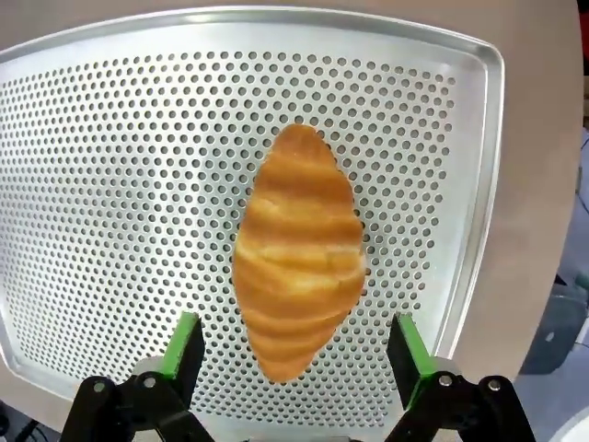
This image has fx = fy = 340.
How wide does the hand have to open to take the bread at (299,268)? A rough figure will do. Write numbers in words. six centimetres
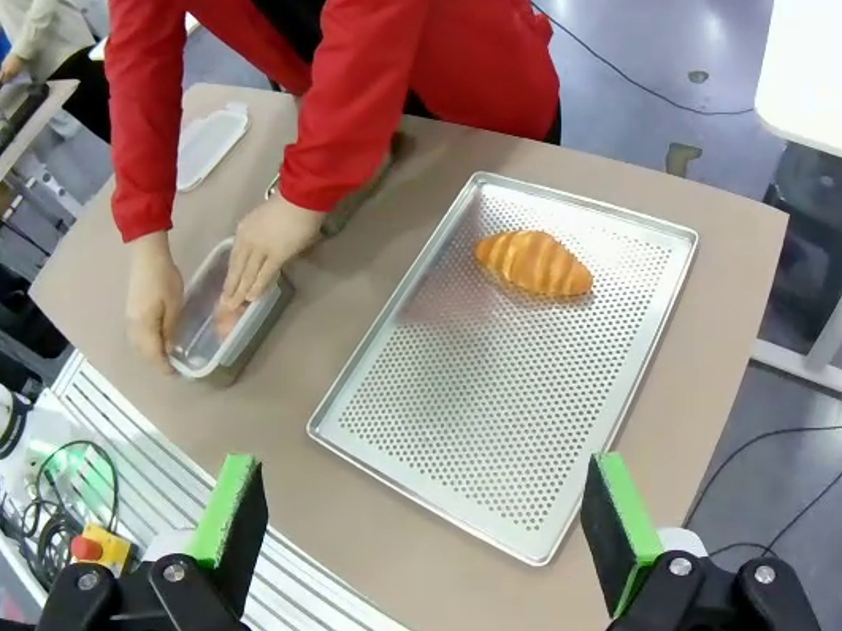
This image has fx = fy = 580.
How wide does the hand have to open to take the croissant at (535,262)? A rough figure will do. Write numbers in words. seven centimetres
